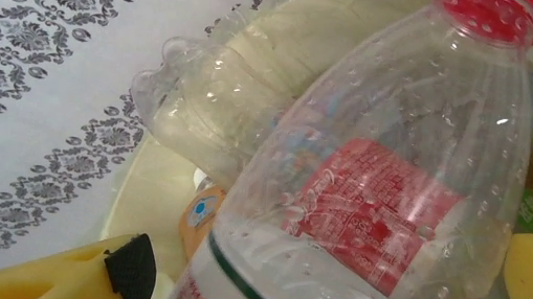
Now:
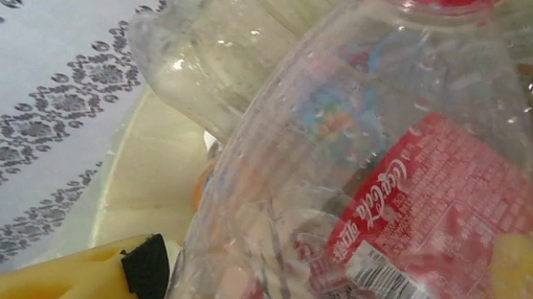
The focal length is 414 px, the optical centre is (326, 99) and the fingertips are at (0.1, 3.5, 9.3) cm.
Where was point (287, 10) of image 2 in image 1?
[265, 70]
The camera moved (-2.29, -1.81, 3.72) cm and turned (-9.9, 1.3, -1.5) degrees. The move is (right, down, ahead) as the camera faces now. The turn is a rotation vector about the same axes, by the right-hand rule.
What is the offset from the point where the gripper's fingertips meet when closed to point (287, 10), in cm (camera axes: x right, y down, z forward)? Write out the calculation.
In image 1: (265, 70)
Lens distortion: small
Corrected for the turn = (265, 70) rotated by (9.9, -1.3, 1.5) degrees = (255, -6)
Shift in x = 255 - 287 = -32 px
Pixels from centre = 255 - 326 = -71 px
Depth = (focal length * move right - pixels from centre * move ahead) / shift = (414 * (-2.29) - (-71) * 3.72) / (-32) = (-948.06 - (-264.12)) / (-32) = -683.94 / (-32) = 21.4 cm
Right of the camera = (x - centre x) * depth / focal length = (287 - 326) * 21.4 / 414 = -2.0 cm
Down from the camera = (y - centre y) * depth / focal length = (10 - 99) * 21.4 / 414 = -4.6 cm
Offset = (right, down, depth) - fingertips = (-2.0, -4.6, 21.4) - (0.1, 3.5, 9.3) = (-2.1, -8.1, 12.1) cm
Would the fingertips close on that exact spot? no
